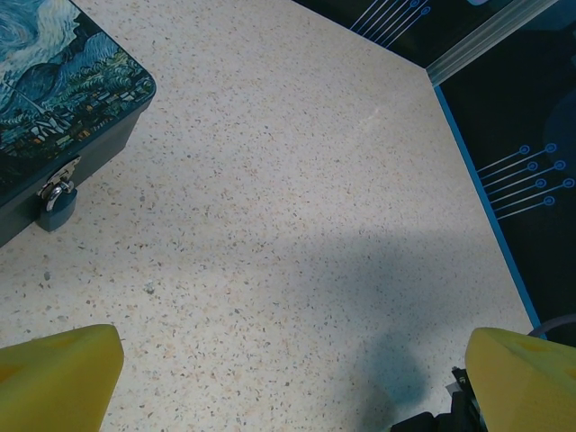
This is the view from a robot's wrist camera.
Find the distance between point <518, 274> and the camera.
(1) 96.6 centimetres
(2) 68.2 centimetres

2

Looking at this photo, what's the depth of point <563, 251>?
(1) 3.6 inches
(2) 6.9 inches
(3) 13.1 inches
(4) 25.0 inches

4

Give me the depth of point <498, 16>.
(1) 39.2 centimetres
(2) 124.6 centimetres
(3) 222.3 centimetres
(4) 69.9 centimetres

4

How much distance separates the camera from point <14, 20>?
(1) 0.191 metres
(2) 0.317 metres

1

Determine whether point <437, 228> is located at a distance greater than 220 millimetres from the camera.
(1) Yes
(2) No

1

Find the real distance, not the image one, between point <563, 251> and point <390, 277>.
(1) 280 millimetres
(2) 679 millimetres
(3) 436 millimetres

3

